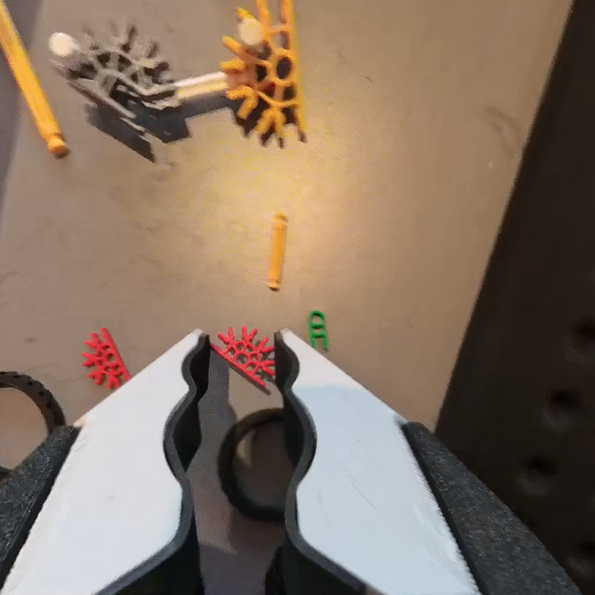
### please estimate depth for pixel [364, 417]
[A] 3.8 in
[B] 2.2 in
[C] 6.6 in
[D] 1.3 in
A

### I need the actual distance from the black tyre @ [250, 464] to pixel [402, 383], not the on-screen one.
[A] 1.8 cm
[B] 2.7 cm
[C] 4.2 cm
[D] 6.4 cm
D

